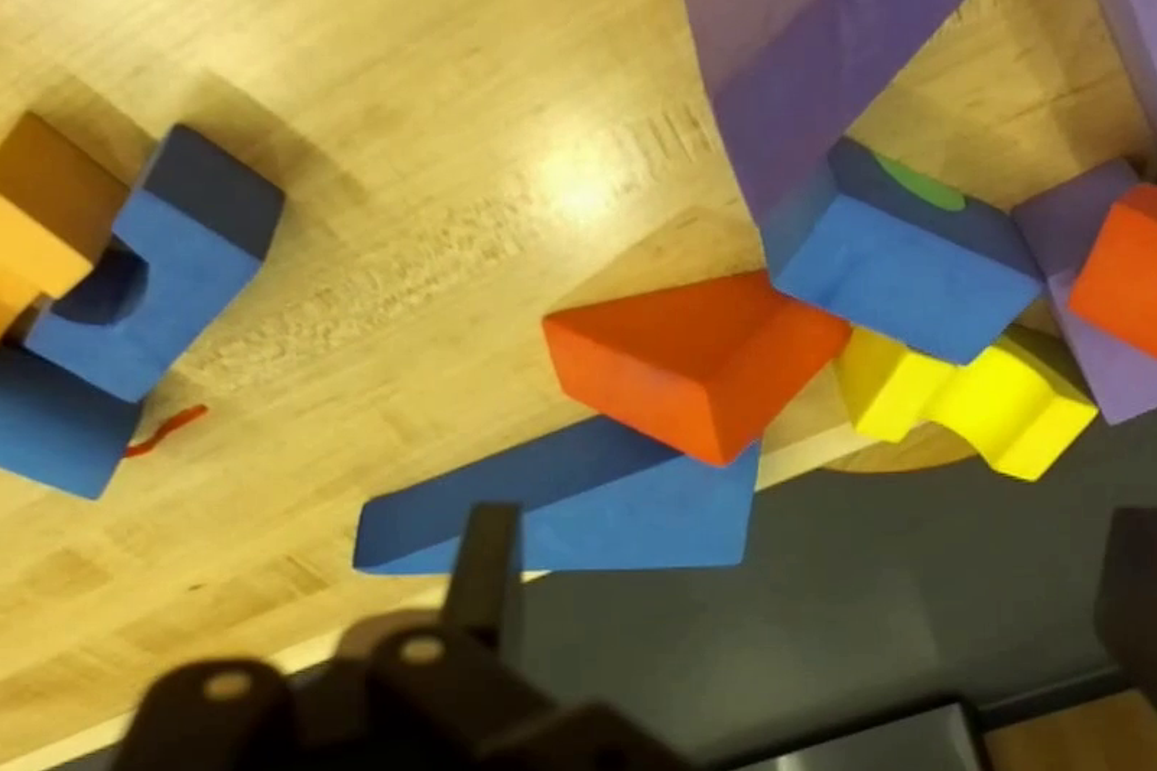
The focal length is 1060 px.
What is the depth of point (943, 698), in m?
2.373
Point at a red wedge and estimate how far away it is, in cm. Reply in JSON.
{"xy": [678, 354], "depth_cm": 33.6}
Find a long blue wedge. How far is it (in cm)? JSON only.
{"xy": [621, 500], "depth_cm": 37.8}
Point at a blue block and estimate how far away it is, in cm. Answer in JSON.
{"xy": [907, 263], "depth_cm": 31.0}
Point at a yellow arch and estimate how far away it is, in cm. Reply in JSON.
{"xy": [968, 400], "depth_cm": 37.0}
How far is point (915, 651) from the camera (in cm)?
223.9
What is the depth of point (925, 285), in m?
0.317
